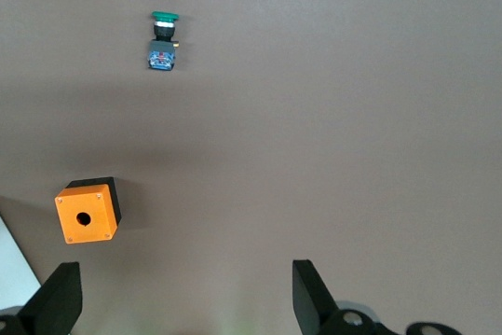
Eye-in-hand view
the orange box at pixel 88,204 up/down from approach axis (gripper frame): Down by 3.3 inches.
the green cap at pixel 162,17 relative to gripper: Left by 2.1 inches, up by 7.2 inches and forward by 14.0 inches.
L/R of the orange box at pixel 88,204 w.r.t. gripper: Left.
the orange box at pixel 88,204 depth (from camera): 20.7 inches.
